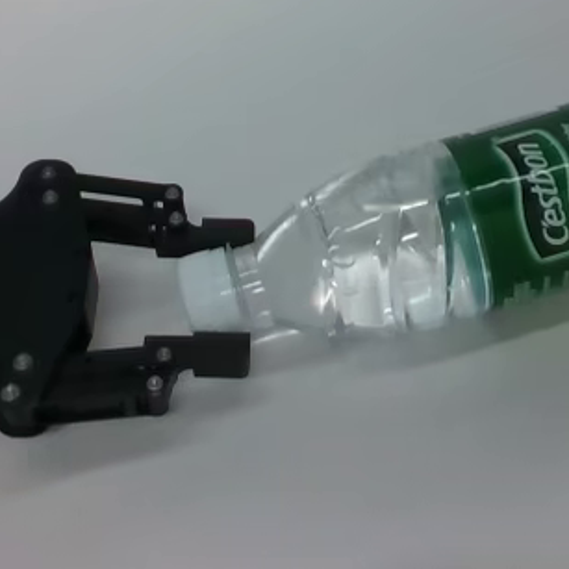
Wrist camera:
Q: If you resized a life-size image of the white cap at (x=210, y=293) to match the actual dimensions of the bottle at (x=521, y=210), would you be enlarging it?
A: yes
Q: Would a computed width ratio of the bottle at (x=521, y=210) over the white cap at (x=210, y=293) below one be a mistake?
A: yes
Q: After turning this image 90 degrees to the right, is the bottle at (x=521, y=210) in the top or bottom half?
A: bottom
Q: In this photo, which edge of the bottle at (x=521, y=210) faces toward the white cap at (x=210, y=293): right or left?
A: left
